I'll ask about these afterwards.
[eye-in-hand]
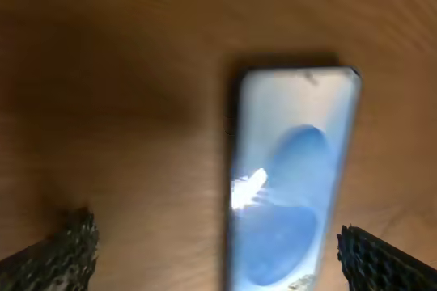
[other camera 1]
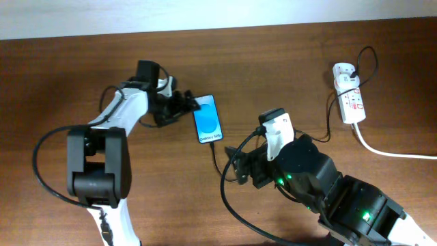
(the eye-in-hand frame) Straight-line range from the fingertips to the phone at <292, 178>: 2.5 in.
